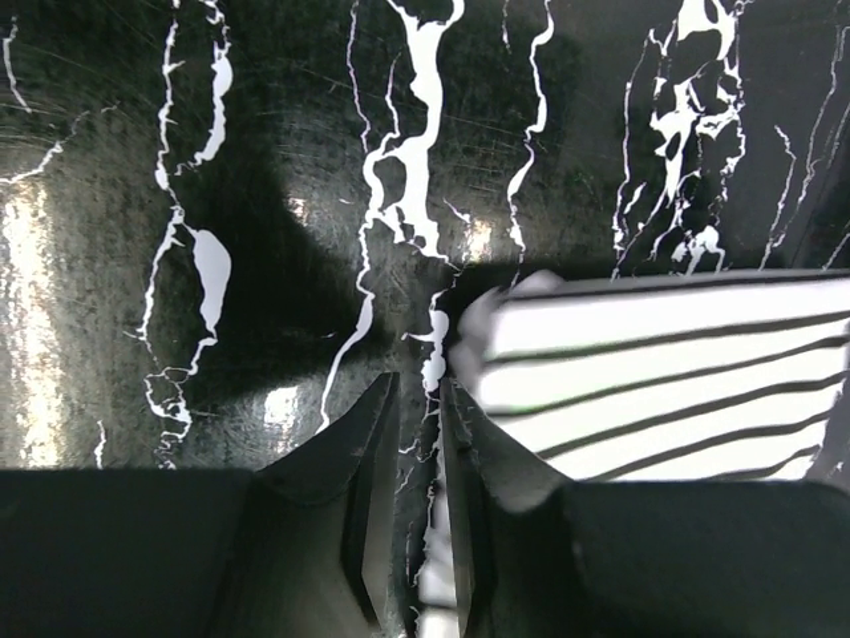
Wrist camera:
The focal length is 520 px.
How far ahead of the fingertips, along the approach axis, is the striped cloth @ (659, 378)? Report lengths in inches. Depth-wise, along the approach, the striped cloth lies in front of the fingers by 1.0 inches.
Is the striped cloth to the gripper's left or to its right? Relative to the gripper, the striped cloth is on the right.
